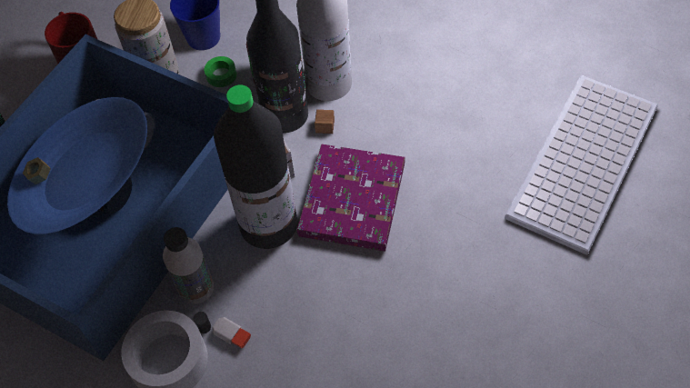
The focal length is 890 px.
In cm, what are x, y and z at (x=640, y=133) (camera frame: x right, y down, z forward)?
(45.9, -9.5, 138.3)

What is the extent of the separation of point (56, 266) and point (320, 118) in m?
0.456

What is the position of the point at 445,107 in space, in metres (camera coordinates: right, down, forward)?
(0.163, -0.140, 1.442)

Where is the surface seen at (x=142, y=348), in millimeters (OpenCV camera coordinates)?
(-279, 212, 1229)

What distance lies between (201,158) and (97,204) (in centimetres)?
15.7

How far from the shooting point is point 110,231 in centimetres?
134.2

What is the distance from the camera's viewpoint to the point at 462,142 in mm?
1405

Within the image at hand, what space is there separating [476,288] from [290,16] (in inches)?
23.73

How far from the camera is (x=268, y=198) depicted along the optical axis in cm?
120.5

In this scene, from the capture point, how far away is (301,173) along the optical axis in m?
1.387

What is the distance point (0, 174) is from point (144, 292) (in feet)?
0.967

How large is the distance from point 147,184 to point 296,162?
0.234m

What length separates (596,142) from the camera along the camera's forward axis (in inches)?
54.09

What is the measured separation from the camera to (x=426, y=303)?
49.68 inches

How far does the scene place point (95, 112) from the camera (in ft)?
4.393

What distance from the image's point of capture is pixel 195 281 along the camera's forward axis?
1221 millimetres

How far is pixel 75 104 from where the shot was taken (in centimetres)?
143.1

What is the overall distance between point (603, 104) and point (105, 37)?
851 millimetres
